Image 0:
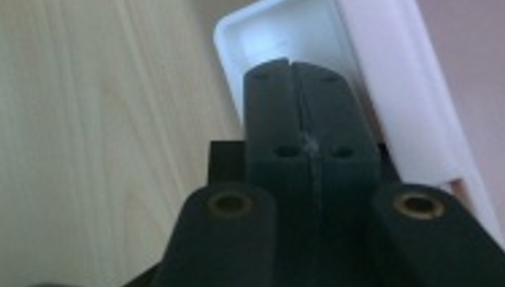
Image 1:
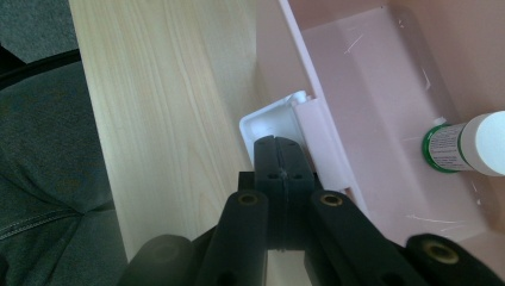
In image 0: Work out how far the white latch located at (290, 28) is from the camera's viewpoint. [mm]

About 95 millimeters from the camera.

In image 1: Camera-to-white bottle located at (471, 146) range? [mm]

Looks like 162 millimeters.

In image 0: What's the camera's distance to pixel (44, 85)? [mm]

Maybe 215 millimeters.

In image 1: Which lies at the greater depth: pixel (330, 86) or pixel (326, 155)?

pixel (330, 86)

